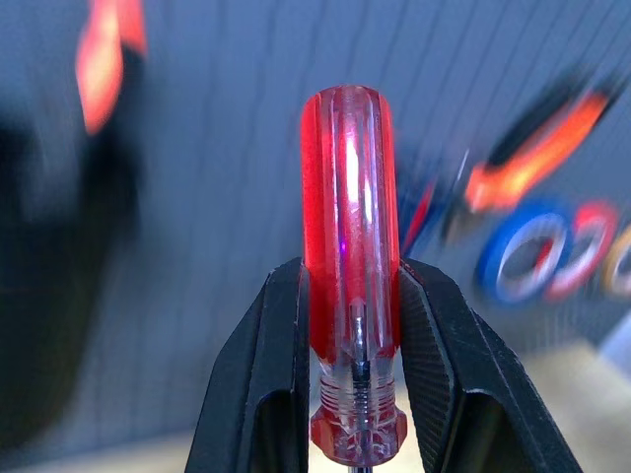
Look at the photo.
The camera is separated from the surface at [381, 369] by 9.2 centimeters.
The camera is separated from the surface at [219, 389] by 6.2 centimeters.
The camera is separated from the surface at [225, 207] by 25.3 centimeters.
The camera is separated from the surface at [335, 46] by 22.3 centimeters.
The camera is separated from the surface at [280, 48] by 21.1 centimeters.
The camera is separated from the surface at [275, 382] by 6.1 centimeters.
